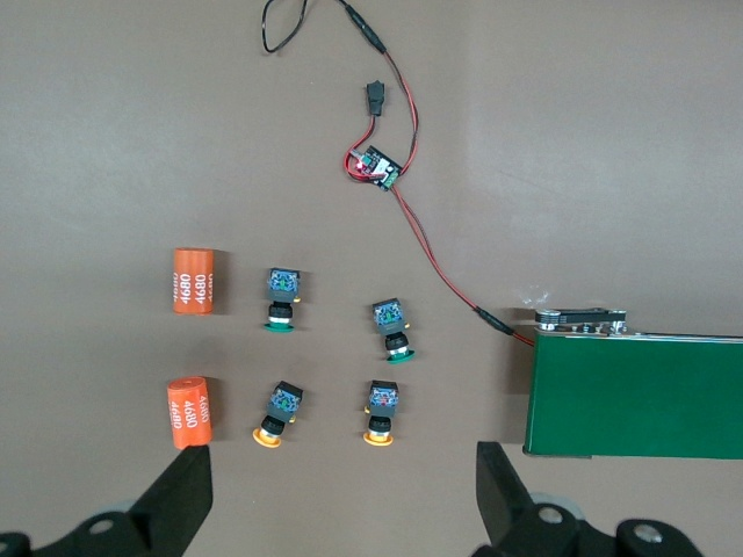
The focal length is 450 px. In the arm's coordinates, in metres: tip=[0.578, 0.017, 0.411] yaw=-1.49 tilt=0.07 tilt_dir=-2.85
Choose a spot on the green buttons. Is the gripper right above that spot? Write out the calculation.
Green buttons: pixel (280, 297)
Where the gripper would land: (362, 281)
Offset right in the image ~ -0.101 m
Offset up in the image ~ -0.013 m
Image right, in the arm's axes = (cos(yaw), sin(yaw)) = (cos(-1.49), sin(-1.49)) = (0.081, -0.997)
Image up, in the arm's axes = (-sin(yaw), cos(yaw)) = (0.997, 0.081)
Move = offset right * image right + offset up * image up = -0.101 * (0.081, -0.997) + (-0.013) * (0.997, 0.081) = (-0.021, 0.100) m
Target = tip + move = (0.578, 0.017) + (-0.021, 0.100) = (0.557, 0.117) m
Length of the move = sqrt((-0.021)**2 + 0.100**2) = 0.102 m
Lined up (within 0.02 m)? 0.102 >= 0.02, so no
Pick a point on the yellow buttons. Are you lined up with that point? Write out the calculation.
Yellow buttons: pixel (280, 409)
Where the gripper would land: (362, 281)
Offset right in the image ~ -0.109 m
Offset up in the image ~ -0.157 m
Image right, in the arm's axes = (cos(yaw), sin(yaw)) = (cos(-1.49), sin(-1.49)) = (0.081, -0.997)
Image up, in the arm's axes = (-sin(yaw), cos(yaw)) = (0.997, 0.081)
Move = offset right * image right + offset up * image up = -0.109 * (0.081, -0.997) + (-0.157) * (0.997, 0.081) = (-0.165, 0.096) m
Target = tip + move = (0.578, 0.017) + (-0.165, 0.096) = (0.413, 0.113) m
Length of the move = sqrt((-0.165)**2 + 0.096**2) = 0.191 m
Lined up (within 0.02 m)? 0.191 >= 0.02, so no
